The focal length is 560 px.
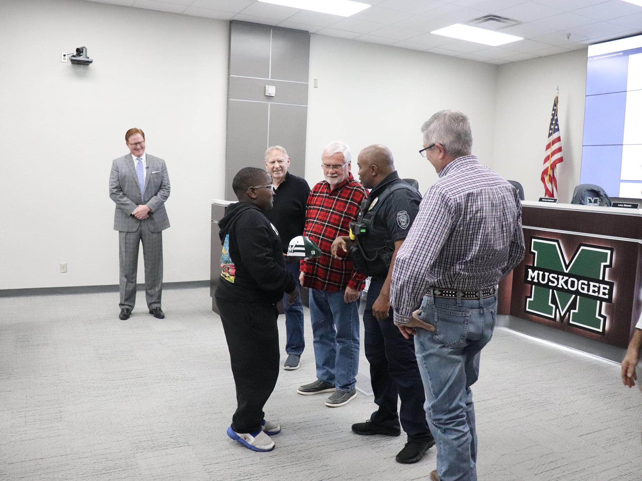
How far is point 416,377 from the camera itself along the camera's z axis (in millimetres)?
2507

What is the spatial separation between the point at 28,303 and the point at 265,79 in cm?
367

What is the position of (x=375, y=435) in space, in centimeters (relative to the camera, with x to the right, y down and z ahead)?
(28, 100, 285)

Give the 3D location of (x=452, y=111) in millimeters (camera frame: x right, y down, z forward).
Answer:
(486, -476, 2051)

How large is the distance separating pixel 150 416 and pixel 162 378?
2.02 feet

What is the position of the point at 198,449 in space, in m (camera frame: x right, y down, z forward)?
(-0.58, 0.99, 2.68)

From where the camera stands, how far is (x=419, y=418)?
255cm

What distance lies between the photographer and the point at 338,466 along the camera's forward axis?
8.32ft

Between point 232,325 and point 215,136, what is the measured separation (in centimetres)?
464

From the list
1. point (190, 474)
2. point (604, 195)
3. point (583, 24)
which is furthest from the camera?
point (583, 24)

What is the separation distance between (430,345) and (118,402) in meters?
2.06

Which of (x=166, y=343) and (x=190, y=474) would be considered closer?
(x=190, y=474)

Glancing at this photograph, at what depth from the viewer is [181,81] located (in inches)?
258

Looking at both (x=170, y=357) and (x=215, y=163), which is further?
(x=215, y=163)

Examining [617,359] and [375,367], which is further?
[617,359]

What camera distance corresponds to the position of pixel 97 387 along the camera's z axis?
3.46 meters

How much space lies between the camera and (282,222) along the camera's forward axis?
364 centimetres

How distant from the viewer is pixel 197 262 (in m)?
6.88

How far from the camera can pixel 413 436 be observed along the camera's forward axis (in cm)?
258

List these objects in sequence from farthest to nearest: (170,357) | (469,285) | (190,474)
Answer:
(170,357), (190,474), (469,285)

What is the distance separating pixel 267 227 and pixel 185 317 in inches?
122

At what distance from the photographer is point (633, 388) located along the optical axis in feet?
11.7

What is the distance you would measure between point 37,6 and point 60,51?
0.46 meters
